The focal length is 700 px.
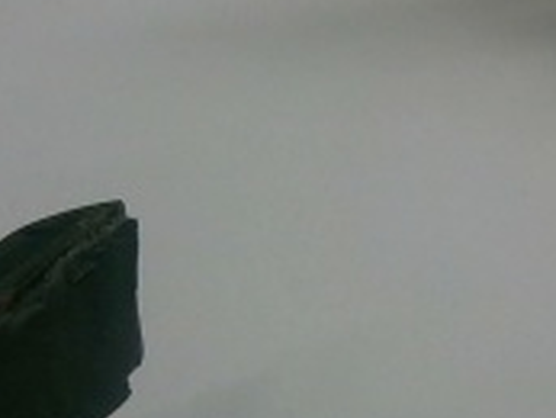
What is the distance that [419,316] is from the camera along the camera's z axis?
18.1 cm

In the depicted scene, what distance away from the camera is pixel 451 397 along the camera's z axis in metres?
0.161

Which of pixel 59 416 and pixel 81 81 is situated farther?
pixel 81 81

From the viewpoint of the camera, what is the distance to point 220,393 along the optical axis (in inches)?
6.69

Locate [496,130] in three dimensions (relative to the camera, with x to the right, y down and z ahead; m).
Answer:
(0.078, -0.028, 0.241)

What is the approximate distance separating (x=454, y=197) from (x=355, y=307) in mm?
55

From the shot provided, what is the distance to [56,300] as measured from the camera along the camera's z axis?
0.074 m

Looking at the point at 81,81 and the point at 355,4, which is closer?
the point at 81,81

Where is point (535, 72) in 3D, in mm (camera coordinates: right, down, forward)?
(104, -55, 268)

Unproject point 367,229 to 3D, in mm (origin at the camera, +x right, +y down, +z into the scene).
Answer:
(27, 6, 208)

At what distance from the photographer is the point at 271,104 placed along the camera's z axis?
0.264m

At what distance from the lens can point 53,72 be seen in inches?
11.54

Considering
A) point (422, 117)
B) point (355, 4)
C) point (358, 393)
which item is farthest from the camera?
point (355, 4)

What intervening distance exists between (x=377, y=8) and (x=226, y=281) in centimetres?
17.9

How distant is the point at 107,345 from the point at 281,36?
24.0 centimetres

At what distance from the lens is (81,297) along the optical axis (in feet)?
0.257

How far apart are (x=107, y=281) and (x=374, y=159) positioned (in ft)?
0.529

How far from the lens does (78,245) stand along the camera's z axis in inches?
3.15

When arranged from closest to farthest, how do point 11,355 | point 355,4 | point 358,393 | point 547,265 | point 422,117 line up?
point 11,355
point 358,393
point 547,265
point 422,117
point 355,4

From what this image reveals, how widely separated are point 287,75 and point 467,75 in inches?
2.81

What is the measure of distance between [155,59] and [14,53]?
0.190 feet

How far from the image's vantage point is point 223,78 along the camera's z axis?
0.922ft

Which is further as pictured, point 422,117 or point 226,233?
point 422,117
